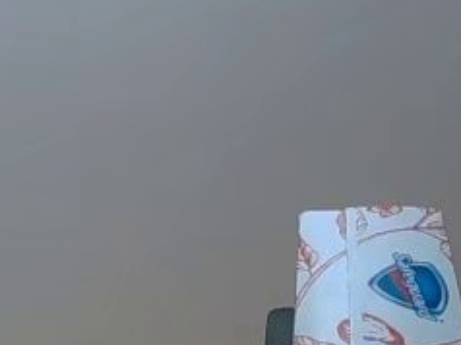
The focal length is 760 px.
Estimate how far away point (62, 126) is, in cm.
46.3
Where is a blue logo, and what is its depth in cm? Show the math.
Position in the image: (415, 285)
Endpoints: (387, 269), (446, 302)
Size in pixels = √((446 − 387)² + (302 − 269)²) = 68 px
True size ≈ 1.4 cm
Depth = focal length × true size / size in pixels = 760 × 1.4 / 68 = 15.6 cm
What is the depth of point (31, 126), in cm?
47.0
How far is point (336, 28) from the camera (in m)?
0.40
